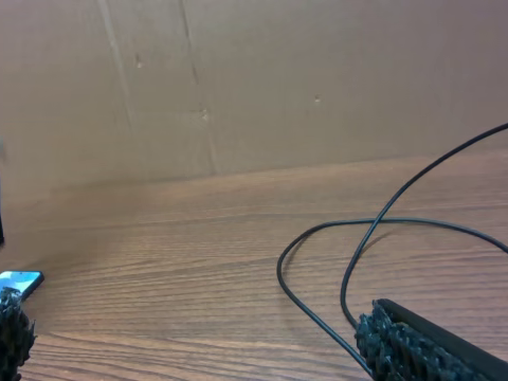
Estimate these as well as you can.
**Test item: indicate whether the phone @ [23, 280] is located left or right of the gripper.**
left

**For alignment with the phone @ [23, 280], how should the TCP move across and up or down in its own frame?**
left by 23.7 cm; down by 22.4 cm

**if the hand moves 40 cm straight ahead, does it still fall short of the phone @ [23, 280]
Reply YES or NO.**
NO

